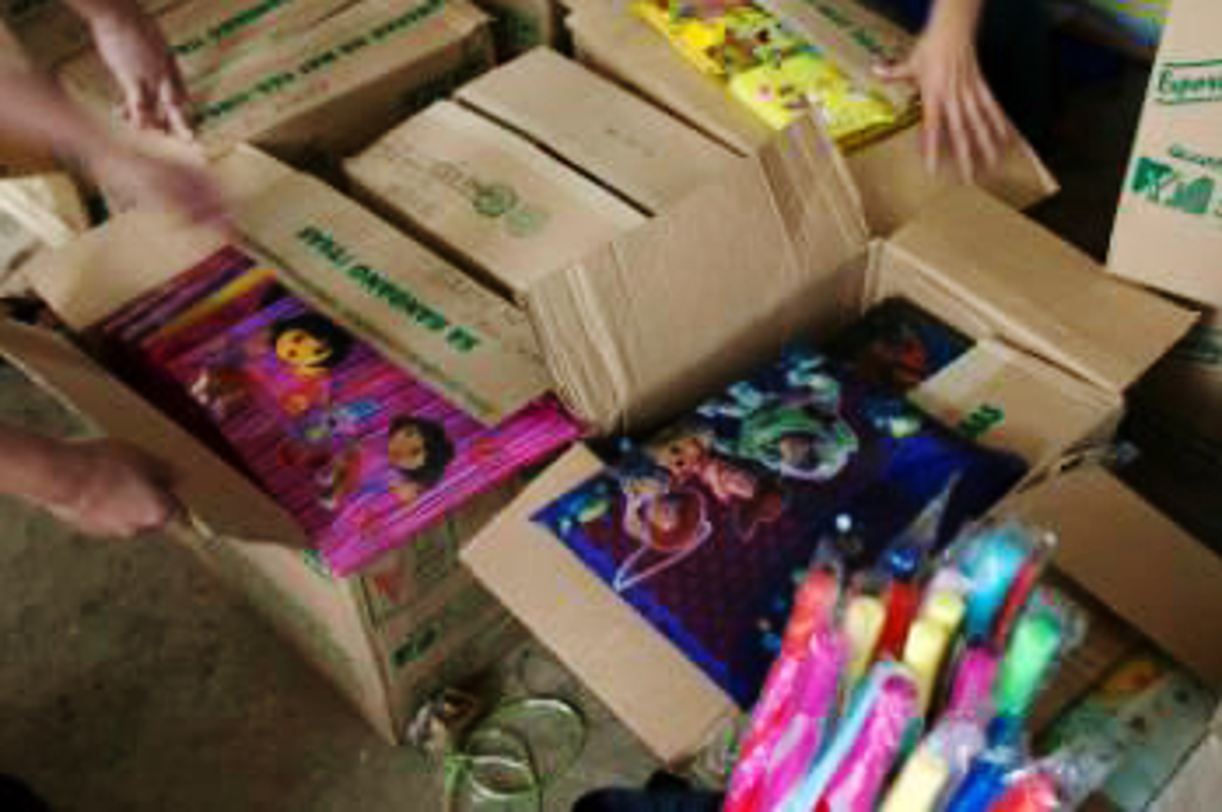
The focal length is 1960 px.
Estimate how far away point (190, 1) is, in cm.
193.5
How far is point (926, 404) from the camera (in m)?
1.56
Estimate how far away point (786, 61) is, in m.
1.83
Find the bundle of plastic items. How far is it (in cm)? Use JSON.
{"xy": [316, 411], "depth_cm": 157.9}
